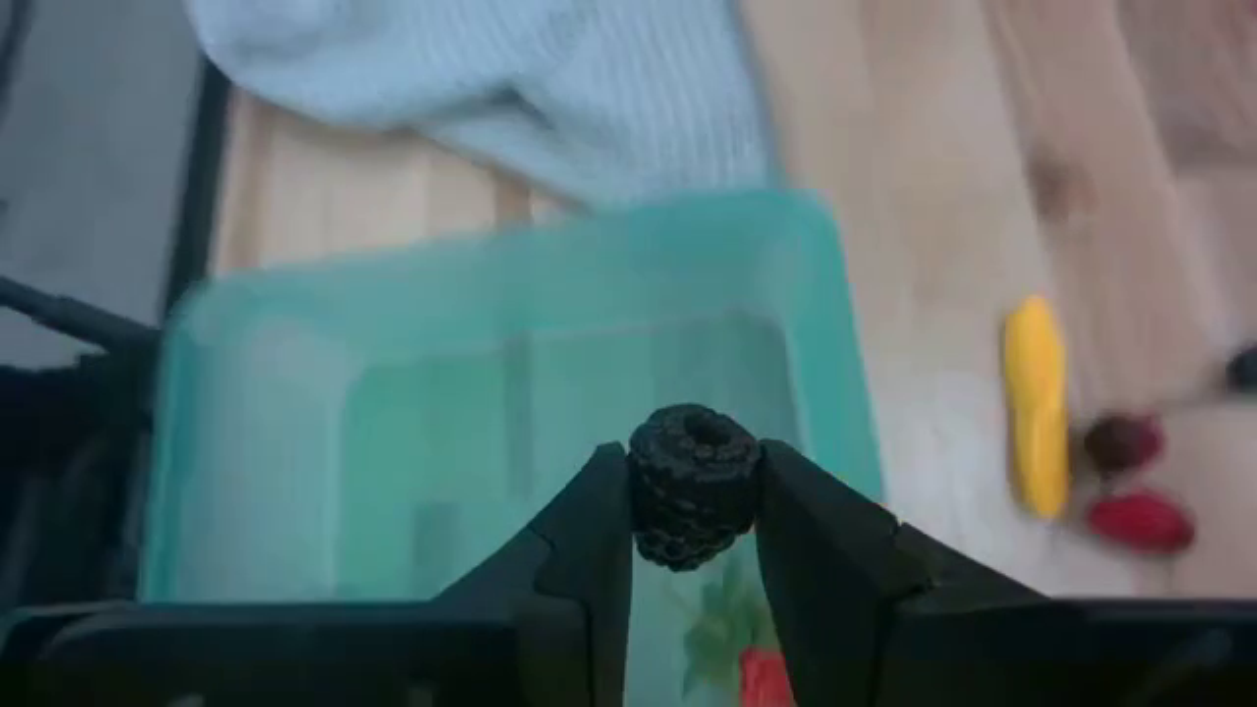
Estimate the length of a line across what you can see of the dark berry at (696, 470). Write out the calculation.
True size ≈ 2.5 cm
Edge pixels: (696, 405), (696, 568)
Size in pixels = 568 - 405 = 163 px
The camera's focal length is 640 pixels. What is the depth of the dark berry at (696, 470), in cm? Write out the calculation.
Distance = focal length × true size / size in pixels = 640 × 2.5 / 163 = 9.8 cm
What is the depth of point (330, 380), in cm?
24.0
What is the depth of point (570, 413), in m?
0.224
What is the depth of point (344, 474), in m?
0.232
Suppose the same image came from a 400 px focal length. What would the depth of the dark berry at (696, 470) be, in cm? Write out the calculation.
Distance = focal length × true size / size in pixels = 400 × 2.5 / 163 = 6.1 cm
